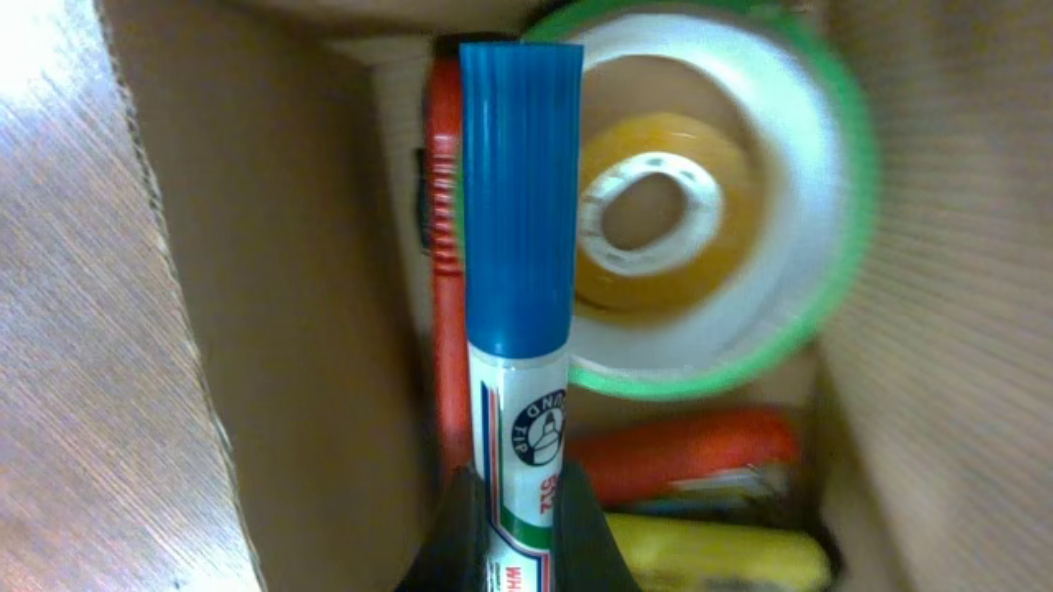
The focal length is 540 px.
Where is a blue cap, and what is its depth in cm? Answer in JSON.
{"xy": [520, 74], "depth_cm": 6.1}
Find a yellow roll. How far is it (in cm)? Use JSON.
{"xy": [622, 296], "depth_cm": 16.0}
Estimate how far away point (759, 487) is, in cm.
17.7
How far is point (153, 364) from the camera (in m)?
0.194
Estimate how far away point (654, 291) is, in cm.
15.9
